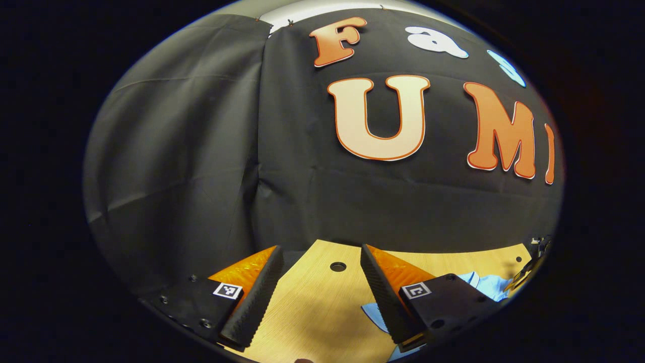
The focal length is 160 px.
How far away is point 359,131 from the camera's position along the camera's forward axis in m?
0.473

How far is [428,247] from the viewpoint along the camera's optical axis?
0.476 metres

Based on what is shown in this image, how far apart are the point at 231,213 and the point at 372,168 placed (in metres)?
0.495

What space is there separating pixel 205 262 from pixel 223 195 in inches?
12.40

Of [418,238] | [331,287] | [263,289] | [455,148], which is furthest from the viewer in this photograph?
[418,238]

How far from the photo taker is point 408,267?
0.315 feet

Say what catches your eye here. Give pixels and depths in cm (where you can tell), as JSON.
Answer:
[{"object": "shirt", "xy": [484, 285]}, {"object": "black cloth wall", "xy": [201, 151], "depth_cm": 39.7}]

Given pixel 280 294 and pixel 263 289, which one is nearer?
pixel 263 289

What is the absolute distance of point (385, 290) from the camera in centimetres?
7.7

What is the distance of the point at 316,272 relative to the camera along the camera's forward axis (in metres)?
0.464

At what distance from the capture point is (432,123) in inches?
13.70

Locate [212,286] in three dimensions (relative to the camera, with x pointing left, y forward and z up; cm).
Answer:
(6.7, 6.2, -6.9)

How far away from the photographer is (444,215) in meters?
0.412

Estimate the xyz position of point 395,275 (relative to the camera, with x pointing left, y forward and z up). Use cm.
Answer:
(-5.2, 9.0, -7.2)

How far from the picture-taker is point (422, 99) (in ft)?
1.092

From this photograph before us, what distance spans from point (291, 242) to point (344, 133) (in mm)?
515

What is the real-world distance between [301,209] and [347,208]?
0.566ft

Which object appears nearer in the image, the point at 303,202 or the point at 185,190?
the point at 185,190
